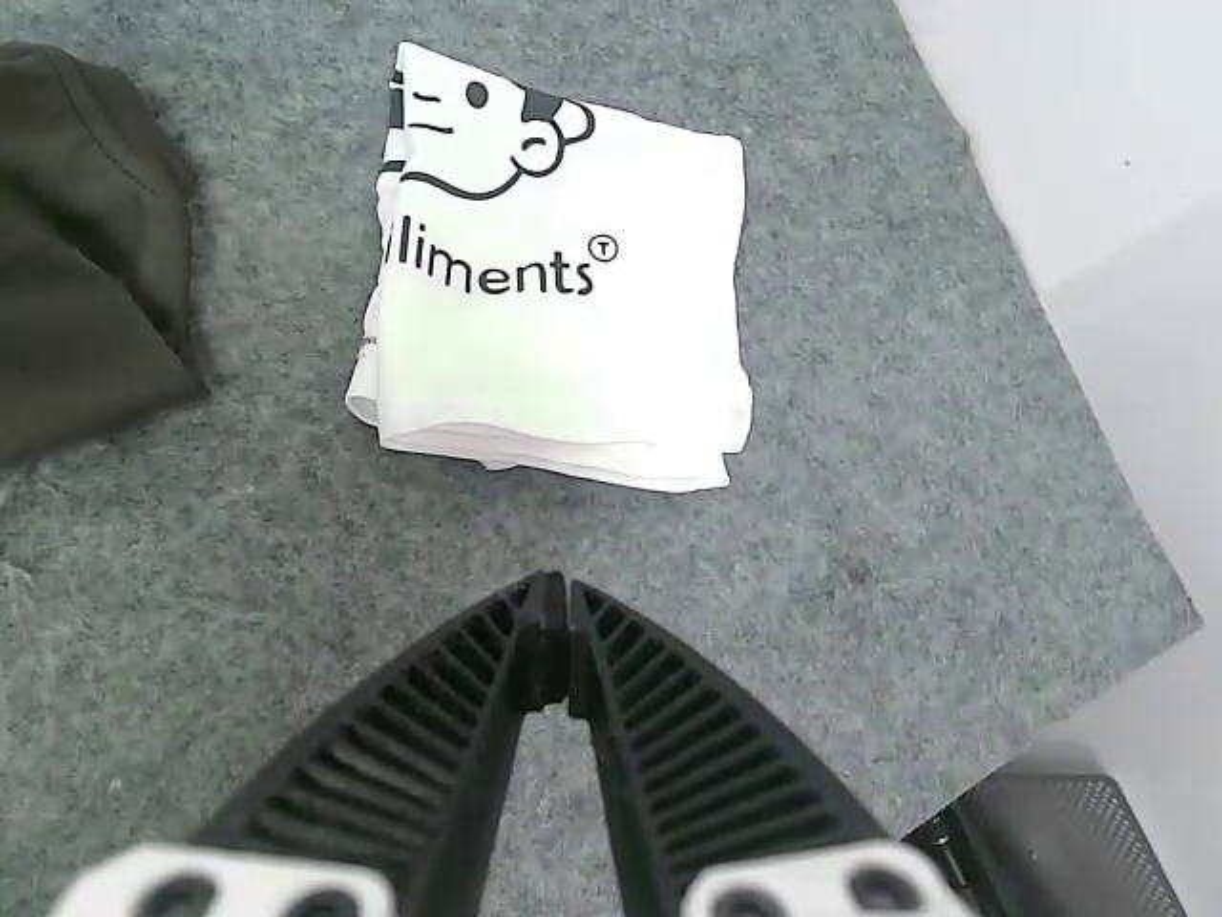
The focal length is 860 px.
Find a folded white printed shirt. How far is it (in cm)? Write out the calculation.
Position in the image: (575, 308)
Endpoints: (380, 246), (734, 295)
Apparent size = √((734 − 380)² + (295 − 246)²) = 357 px
Actual size ≈ 14.1 cm
Depth = focal length × actual size / apparent size = 860 × 14.1 / 357 = 34.0 cm
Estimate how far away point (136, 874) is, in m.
0.07
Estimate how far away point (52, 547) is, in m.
0.26
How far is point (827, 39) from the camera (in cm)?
46.9
